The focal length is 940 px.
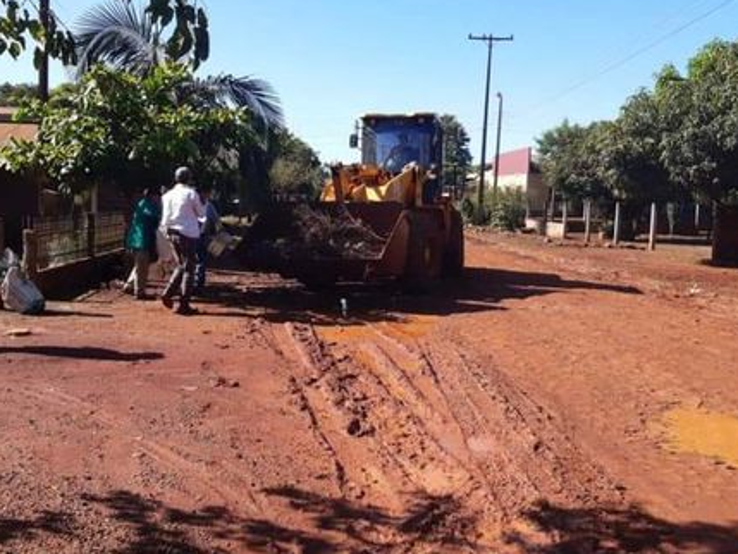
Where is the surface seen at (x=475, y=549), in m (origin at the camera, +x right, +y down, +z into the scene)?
(0.49, 1.27, 4.36)

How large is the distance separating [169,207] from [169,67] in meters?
4.01

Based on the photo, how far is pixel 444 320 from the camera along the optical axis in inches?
462

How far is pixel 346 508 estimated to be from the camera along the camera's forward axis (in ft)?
15.9

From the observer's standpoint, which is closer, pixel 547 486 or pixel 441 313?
pixel 547 486

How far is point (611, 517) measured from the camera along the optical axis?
189 inches

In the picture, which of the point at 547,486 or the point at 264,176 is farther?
the point at 264,176

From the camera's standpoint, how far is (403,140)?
17.6 m

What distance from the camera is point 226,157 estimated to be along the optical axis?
1695 cm

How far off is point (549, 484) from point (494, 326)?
6.14 metres

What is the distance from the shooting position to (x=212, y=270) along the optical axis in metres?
18.9

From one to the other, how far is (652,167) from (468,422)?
25284 mm

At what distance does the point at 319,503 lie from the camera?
488 centimetres

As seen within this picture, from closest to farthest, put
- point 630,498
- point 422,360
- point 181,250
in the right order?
point 630,498
point 422,360
point 181,250

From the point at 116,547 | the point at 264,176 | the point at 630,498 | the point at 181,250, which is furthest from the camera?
the point at 264,176

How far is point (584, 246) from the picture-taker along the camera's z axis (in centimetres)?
3358

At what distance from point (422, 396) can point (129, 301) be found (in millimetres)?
6321

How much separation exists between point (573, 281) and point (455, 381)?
34.7 feet

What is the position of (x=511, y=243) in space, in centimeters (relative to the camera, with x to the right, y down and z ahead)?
(530, -124, 3499)

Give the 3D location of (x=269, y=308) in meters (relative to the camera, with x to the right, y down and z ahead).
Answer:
(-1.32, 0.42, 12.38)

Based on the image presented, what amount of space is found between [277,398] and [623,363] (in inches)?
143

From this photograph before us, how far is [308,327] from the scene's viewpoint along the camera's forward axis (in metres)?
10.9
